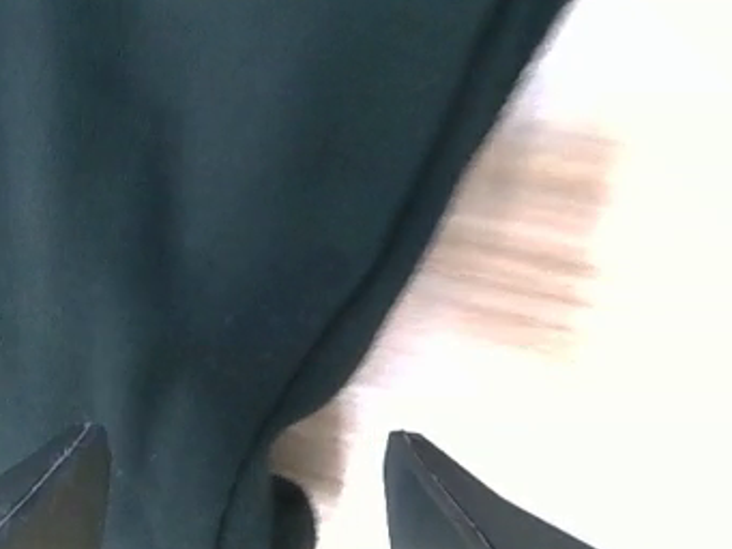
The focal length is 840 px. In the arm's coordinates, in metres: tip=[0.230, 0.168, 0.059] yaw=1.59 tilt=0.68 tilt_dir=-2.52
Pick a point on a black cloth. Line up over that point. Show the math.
Black cloth: at (31, 131)
Spot straight below the gripper: (309, 382)
Error right in the picture ≈ -0.058 m
Error up in the picture ≈ 0.050 m
Picture right, in the arm's axes = (cos(yaw), sin(yaw)) = (cos(1.59), sin(1.59)) = (-0.019, 1.000)
Picture up, in the arm's axes = (-sin(yaw), cos(yaw)) = (-1.000, -0.019)
Move = error right × picture right + error up × picture up = -0.058 × (-0.019, 1.000) + 0.050 × (-1.000, -0.019) = (-0.049, -0.059) m
Target = tip + move = (0.230, 0.168) + (-0.049, -0.059) = (0.181, 0.109) m
Distance to move = √((-0.049)² + (-0.059)²) = 0.077 m
Lined up already (within 0.02 m)? 0.077 ≥ 0.02, so no
